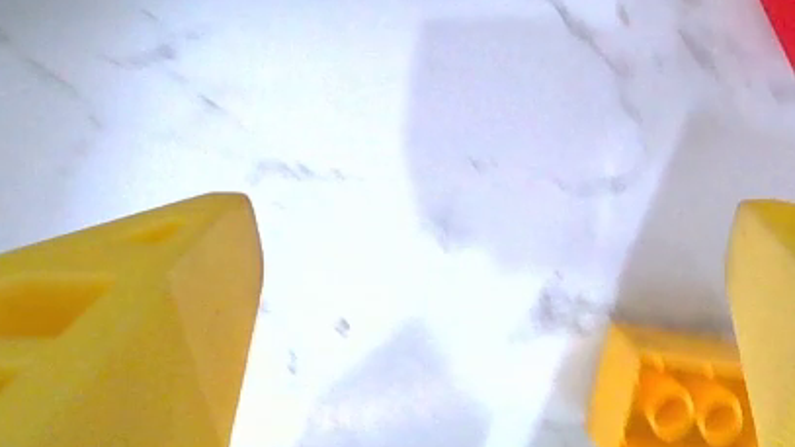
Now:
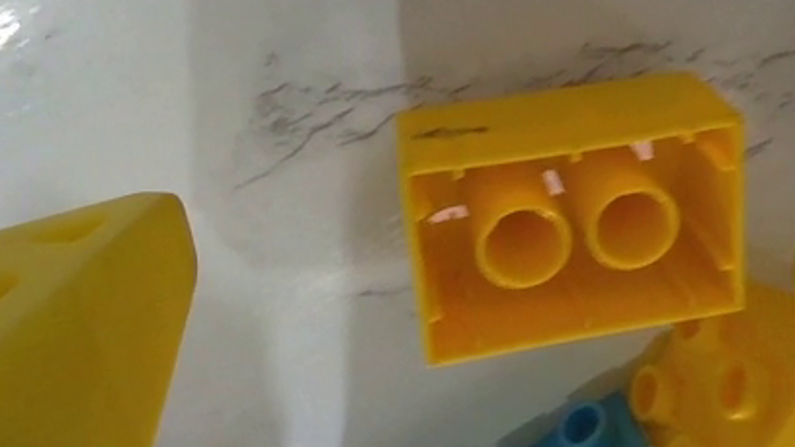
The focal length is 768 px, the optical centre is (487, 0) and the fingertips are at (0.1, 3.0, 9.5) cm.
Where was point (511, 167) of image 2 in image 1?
[675, 371]
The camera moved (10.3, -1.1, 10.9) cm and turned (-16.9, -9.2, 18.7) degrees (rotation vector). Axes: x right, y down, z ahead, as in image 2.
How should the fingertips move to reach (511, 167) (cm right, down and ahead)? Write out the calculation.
Match in image 1: (675, 371)
Lens distortion: small
With the camera's turn undone = (675, 371) rotated by (16.9, 9.2, -18.7) degrees = (863, 42)
Parallax in x = 863 - 511 = 352 px
Pixels from centre = 863 - 487 = 376 px
Depth = (focal length * move right - pixels from centre * move ahead) / parallax = (768 * 10.3 - 376 * 10.9) / 352 = (7910.4 - 4098.4) / 352 = 3812 / 352 = 10.8 cm
Right of the camera = (x - centre x) * depth / focal length = (511 - 487) * 10.8 / 768 = 0.3 cm
Down from the camera = (y - centre y) * depth / focal length = (167 - 0) * 10.8 / 768 = 2.3 cm
From the fingertips = (right, down, depth) - fingertips = (0.3, 2.3, 10.8) - (0.1, 3.0, 9.5) = (0.2, -0.7, 1.3) cm
Between the fingers? maybe
